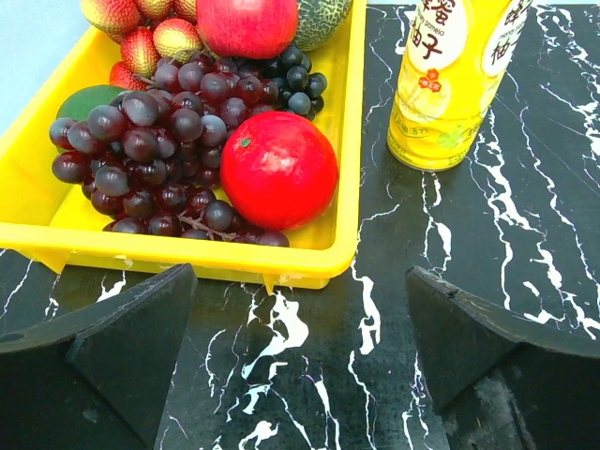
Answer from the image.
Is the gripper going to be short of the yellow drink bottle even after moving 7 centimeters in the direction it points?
yes
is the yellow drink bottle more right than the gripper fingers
yes
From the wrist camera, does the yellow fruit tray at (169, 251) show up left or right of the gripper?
left
